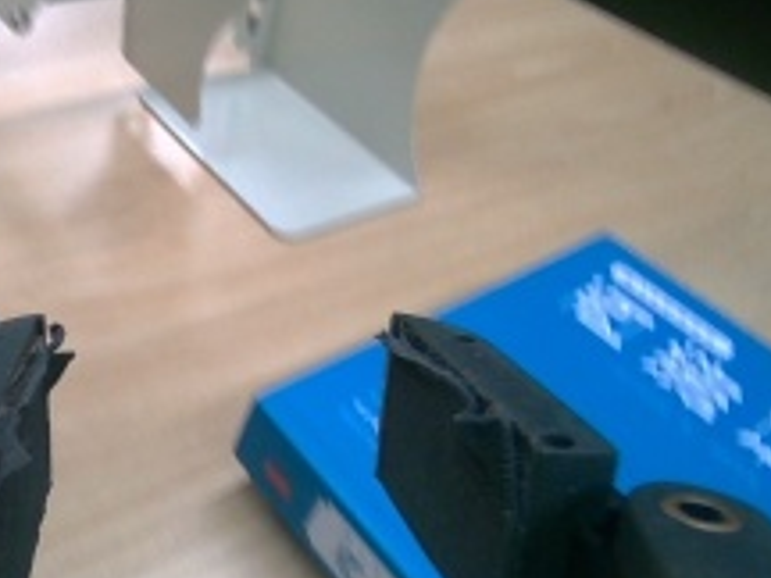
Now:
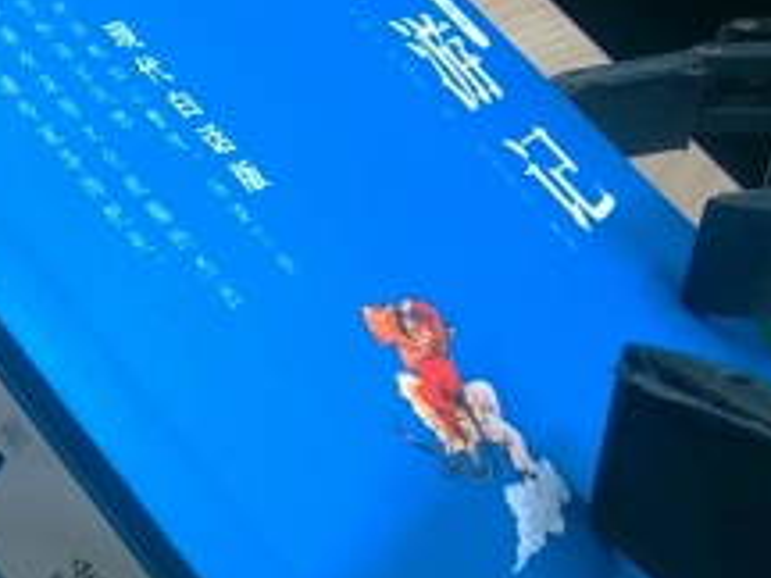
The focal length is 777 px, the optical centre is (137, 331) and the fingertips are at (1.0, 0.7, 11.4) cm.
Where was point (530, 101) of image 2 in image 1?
[769, 387]
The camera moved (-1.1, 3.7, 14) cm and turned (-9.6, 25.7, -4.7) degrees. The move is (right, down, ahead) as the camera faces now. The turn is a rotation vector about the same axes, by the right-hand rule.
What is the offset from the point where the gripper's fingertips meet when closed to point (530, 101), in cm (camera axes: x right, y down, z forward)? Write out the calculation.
Same point in image 1: (769, 387)
Lens distortion: small
Without the rotation = (769, 387) rotated by (9.6, -25.7, 4.7) degrees = (321, 285)
Disparity in x = 321 - 530 = -209 px
Pixels from centre = 321 - 137 = 184 px
Depth = (focal length × move right - pixels from centre × move ahead) / disparity = (777 × (-1.1) - 184 × 14) / (-209) = (-854.7 - 2576) / (-209) = -3430.7 / (-209) = 16.4 cm
Right of the camera = (x - centre x) × depth / focal length = (530 - 137) × 16.4 / 777 = 8.3 cm
Down from the camera = (y - centre y) × depth / focal length = (101 - 331) × 16.4 / 777 = -4.9 cm
Offset = (right, down, depth) - fingertips = (8.3, -4.9, 16.4) - (1.0, 0.7, 11.4) = (7.3, -5.6, 5.0) cm
Is that point where the fingertips would close? no
